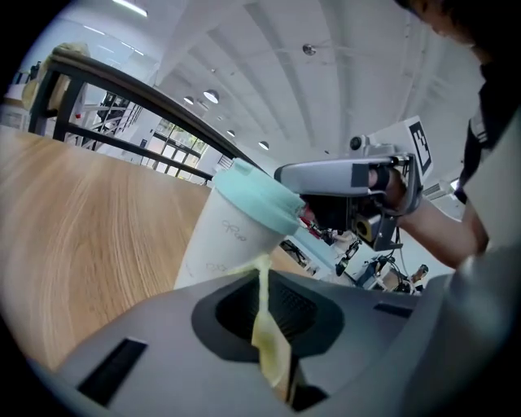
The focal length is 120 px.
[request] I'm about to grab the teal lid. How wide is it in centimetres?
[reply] 2.9
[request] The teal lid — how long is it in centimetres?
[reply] 6.7
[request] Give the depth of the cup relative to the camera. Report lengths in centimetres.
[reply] 7.7
